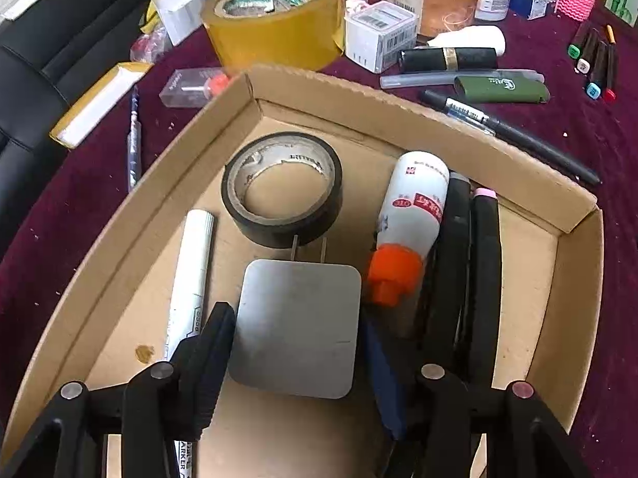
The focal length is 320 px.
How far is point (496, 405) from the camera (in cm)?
6.2
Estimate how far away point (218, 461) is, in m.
0.110
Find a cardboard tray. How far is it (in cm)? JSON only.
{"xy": [283, 466], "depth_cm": 10.6}
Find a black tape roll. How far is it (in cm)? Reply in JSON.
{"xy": [272, 150], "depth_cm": 16.3}
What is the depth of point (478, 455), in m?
0.094
